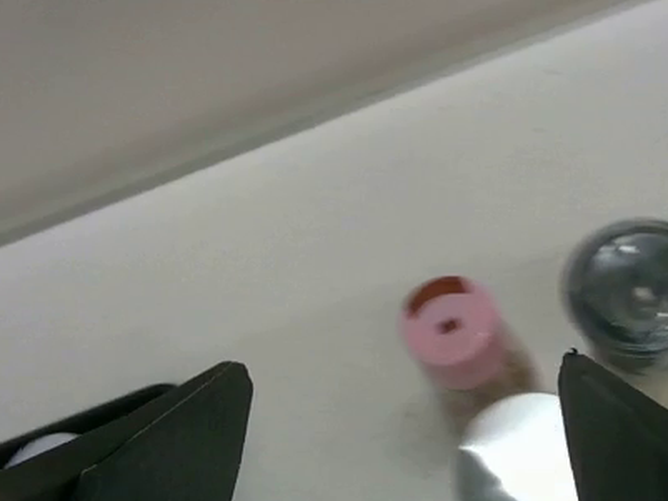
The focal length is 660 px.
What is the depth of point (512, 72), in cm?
51.3
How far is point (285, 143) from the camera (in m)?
0.548
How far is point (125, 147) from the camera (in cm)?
55.2
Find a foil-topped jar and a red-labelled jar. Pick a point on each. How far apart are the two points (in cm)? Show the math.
Foil-topped jar: pixel (645, 282), depth ≈ 25.9 cm
Red-labelled jar: pixel (457, 337), depth ≈ 30.1 cm
Offset across the image ≈ 7.7 cm
Depth offset = 30.1 - 25.9 = 4.2 cm
Total distance = √(offset across the image² + depth offset²) = √(7.7² + 4.2²) = 8.8 cm
